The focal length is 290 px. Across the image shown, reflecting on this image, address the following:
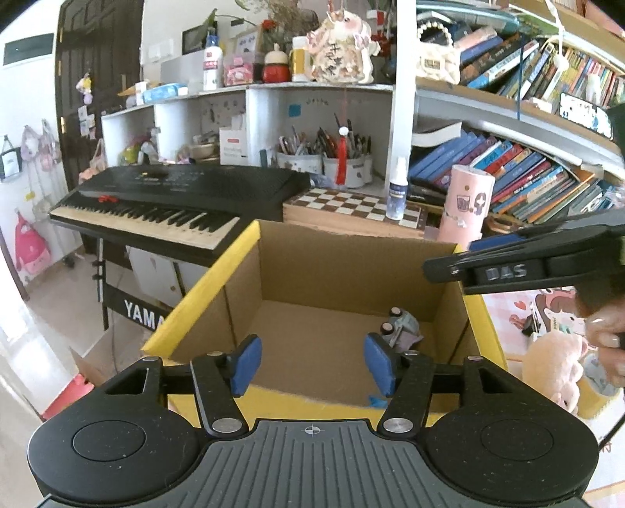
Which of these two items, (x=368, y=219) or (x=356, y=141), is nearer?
(x=368, y=219)

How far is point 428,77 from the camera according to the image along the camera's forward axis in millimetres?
485

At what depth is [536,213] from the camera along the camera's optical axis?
1.918 feet

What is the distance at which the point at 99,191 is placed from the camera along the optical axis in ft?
2.55

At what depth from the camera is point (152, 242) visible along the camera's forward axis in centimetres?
54.9

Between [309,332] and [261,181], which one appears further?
[261,181]

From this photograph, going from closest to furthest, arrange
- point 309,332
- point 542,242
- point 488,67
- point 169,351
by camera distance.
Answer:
1. point 542,242
2. point 169,351
3. point 309,332
4. point 488,67

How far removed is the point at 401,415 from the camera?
0.06m

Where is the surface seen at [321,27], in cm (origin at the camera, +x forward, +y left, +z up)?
(47.8, -1.5, 53.2)

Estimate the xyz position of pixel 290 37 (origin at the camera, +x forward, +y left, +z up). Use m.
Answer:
(0.606, 0.065, 0.630)

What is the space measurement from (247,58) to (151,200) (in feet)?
1.56

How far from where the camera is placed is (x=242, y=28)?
753mm

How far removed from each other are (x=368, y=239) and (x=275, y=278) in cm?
12.9

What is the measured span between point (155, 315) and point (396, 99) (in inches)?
38.28

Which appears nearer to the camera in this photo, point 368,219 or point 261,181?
point 368,219

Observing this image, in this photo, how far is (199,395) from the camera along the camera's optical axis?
7.1 centimetres

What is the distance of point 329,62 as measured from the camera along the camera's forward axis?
518 millimetres

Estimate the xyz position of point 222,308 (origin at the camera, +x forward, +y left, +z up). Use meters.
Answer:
(0.266, 0.088, -0.037)

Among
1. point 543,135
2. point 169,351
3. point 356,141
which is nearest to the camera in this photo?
point 169,351

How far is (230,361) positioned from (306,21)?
85.4 centimetres

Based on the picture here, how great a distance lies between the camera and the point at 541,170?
1.729 feet

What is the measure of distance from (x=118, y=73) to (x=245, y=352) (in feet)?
5.65

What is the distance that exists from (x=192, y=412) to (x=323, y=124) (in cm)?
90.6
